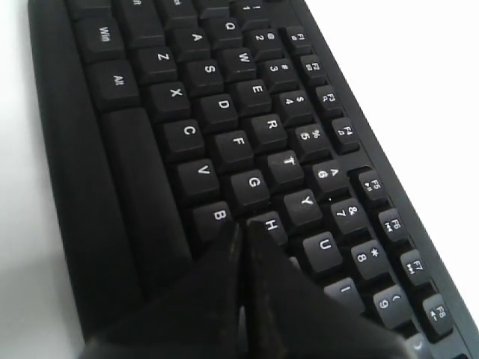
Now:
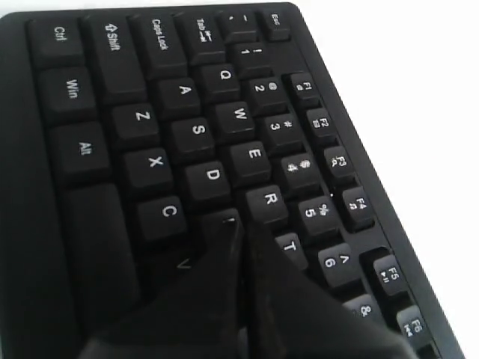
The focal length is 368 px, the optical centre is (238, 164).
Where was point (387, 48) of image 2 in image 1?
[370, 13]
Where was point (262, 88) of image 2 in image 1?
[261, 37]
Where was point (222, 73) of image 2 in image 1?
[227, 25]
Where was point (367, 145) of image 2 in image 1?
[354, 93]
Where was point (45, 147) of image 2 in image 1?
[85, 80]
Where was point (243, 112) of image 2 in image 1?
[246, 56]
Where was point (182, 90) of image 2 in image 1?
[195, 38]
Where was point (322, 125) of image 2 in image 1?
[314, 68]
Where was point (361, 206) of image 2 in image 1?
[348, 132]
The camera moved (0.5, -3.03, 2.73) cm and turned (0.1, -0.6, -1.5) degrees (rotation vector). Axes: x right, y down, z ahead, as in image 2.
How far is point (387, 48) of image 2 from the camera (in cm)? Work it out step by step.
In image 1: (370, 13)
Lens distortion: small
Corrected for the turn = (370, 13) rotated by (-0.1, 0.6, 1.5) degrees = (378, 17)
Shift in y = 17 − 48 = -31 px
Pixels from centre = 17 − 164 = -147 px
Depth = (focal length × move down − pixels from centre × move ahead) ÷ shift = (368 × (-3.03) − (-147) × 2.73) ÷ (-31) = (-1115.04 − (-401.31)) ÷ (-31) = -713.73 ÷ (-31) = 23.0 cm
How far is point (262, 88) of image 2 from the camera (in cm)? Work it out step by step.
In image 1: (261, 37)
Lens distortion: small
Corrected for the turn = (261, 37) rotated by (-0.1, 0.6, 1.5) degrees = (268, 38)
Shift in y = 38 − 88 = -50 px
Pixels from centre = 38 − 164 = -126 px
Depth = (focal length × move down − pixels from centre × move ahead) ÷ shift = (368 × (-3.03) − (-126) × 2.73) ÷ (-50) = (-1115.04 − (-343.98)) ÷ (-50) = -771.06 ÷ (-50) = 15.4 cm
